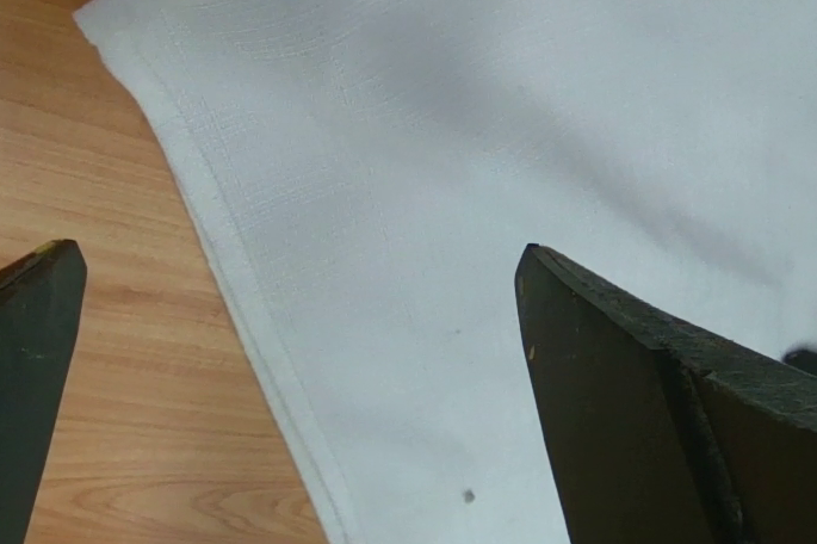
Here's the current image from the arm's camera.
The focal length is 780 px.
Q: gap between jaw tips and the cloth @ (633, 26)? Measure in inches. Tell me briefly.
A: 5.9 in from the fingertips.
